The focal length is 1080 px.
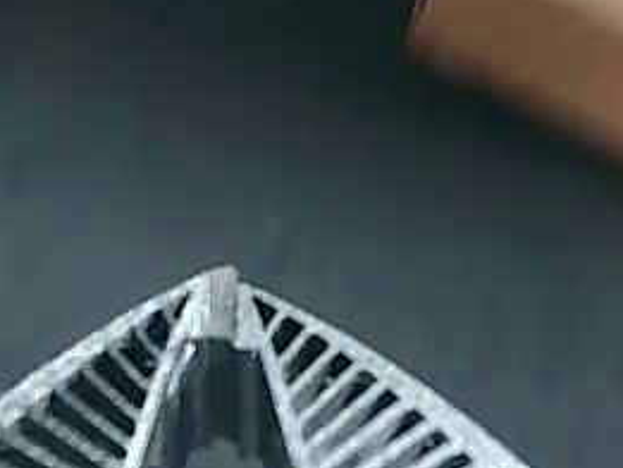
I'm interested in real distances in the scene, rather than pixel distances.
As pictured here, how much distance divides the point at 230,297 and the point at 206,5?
29.5cm

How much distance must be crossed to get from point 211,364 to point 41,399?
0.02 m

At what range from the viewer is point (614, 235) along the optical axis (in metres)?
0.36

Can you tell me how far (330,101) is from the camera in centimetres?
37.6

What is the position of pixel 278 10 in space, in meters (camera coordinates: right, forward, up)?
(-0.013, 0.411, 0.086)

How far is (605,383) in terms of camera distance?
31.2cm

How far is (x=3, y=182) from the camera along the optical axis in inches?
12.31

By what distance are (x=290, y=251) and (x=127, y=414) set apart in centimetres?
21.2

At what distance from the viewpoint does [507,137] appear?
0.39m

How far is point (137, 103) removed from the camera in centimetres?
35.2

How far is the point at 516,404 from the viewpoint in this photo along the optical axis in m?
0.30

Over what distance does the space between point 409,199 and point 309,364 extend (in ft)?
0.77

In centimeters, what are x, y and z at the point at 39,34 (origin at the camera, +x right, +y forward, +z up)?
(-9.4, 36.9, 6.9)

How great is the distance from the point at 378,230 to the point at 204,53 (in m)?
0.10

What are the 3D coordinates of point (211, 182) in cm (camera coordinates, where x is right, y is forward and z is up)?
(-3.1, 33.2, 1.6)

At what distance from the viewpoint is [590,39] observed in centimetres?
38.8

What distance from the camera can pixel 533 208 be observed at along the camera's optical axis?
0.36 metres
